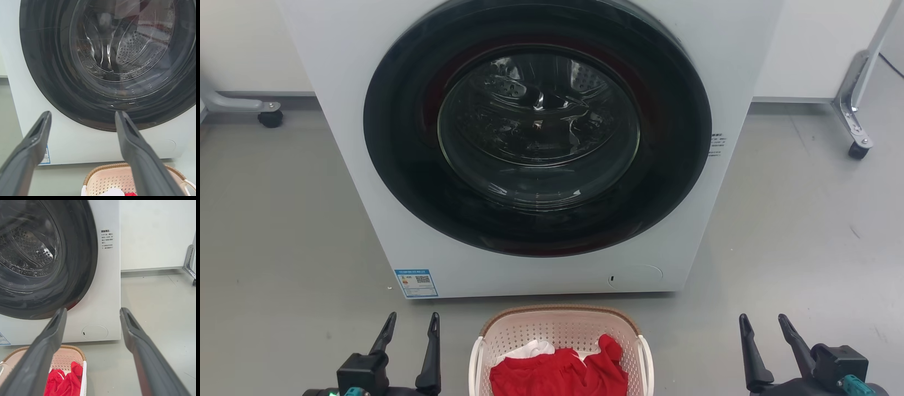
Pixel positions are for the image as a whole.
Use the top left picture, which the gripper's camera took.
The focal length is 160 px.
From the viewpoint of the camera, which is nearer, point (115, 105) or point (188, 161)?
point (115, 105)

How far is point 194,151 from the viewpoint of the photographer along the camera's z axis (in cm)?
80.2

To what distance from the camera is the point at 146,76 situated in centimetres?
46.9

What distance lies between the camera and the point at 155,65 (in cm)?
46.2

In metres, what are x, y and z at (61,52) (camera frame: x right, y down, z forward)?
(-0.080, -0.100, 0.354)

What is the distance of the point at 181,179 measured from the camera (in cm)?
45.2

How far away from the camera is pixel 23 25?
0.31 meters

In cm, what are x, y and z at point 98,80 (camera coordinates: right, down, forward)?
(0.2, -4.5, 43.8)

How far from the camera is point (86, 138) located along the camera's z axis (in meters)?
0.51

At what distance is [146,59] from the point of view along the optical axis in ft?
1.49

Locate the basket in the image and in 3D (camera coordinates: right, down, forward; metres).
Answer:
[103, 182], at (0.017, 0.259, 0.471)

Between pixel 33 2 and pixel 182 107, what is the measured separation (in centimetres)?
43.5

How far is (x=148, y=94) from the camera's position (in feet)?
1.50

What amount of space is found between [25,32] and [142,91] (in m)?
0.33

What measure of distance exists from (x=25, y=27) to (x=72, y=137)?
1.102ft

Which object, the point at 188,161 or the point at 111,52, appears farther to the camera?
the point at 188,161

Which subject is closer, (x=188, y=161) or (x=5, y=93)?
(x=188, y=161)

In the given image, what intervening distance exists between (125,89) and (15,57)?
29.2 centimetres
